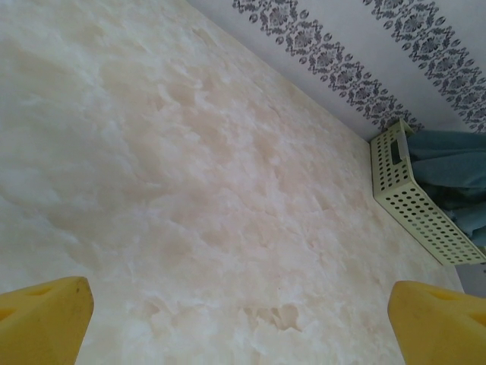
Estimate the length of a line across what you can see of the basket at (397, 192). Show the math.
Actual size ≈ 31.3 cm
Opposite edges: (377, 137), (452, 264)
Apparent size = √((452 − 377)² + (264 − 137)²) = 147 px
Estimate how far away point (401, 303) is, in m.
0.088
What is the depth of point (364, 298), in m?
0.413
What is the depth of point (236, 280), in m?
0.289
